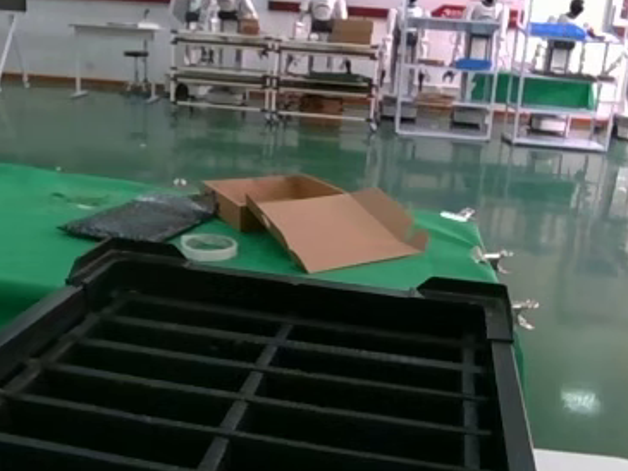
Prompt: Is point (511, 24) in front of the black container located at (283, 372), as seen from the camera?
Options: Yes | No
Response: No

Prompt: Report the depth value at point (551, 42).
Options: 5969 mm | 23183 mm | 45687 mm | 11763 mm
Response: 5969 mm

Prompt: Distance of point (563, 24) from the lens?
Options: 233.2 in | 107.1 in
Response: 233.2 in

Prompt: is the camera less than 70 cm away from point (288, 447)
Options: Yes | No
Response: Yes

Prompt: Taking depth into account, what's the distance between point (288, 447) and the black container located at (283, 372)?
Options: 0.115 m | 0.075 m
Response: 0.075 m

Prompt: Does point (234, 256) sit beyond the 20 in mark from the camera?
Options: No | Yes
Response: Yes

